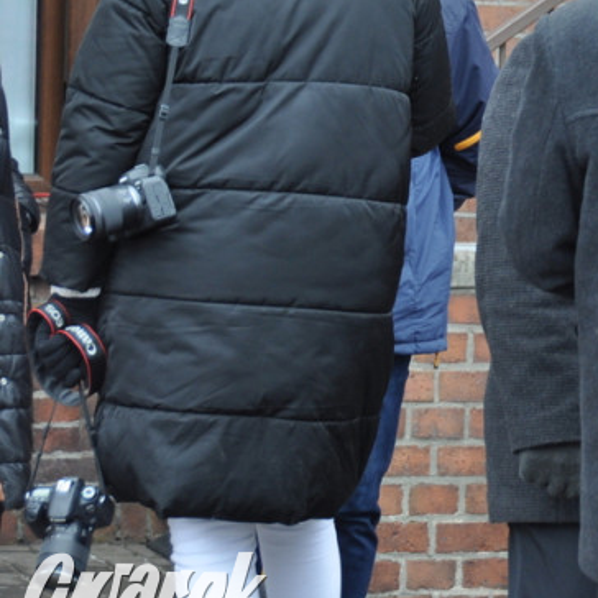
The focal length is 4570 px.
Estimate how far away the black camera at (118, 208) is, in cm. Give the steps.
Endpoints: (74, 225), (169, 188)
Physical size ≈ 18.0 cm
Size in the image = √((169 - 74)² + (225 - 188)²) = 102 px
Distance = focal length × physical size / size in the image = 4570 × 18.0 / 102 = 806.5 cm
